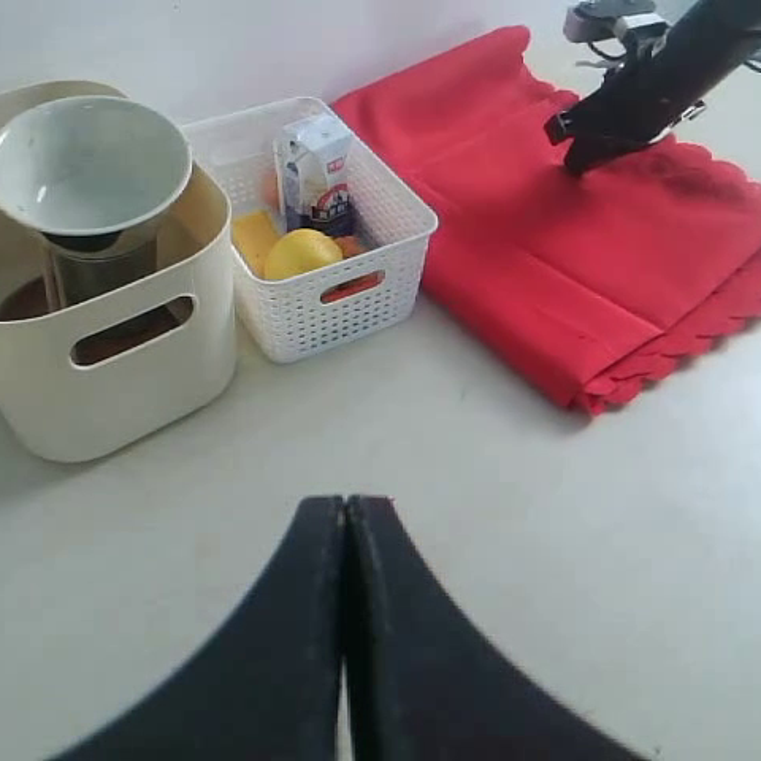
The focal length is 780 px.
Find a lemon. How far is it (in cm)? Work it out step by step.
Position in the image: (300, 252)
Opposite edges: (266, 263), (333, 240)
Size in pixels = √((333 - 266)² + (263 - 240)²) = 71 px
Real size ≈ 5.4 cm
Depth = focal length · real size / size in pixels = 780 · 5.4 / 71 = 59.3 cm
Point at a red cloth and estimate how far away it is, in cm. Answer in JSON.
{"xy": [598, 278], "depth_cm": 63.6}
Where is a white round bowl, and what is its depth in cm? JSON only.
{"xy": [95, 165], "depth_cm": 54.4}
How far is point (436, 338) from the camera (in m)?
0.597
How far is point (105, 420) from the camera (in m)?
0.490
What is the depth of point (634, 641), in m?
0.434
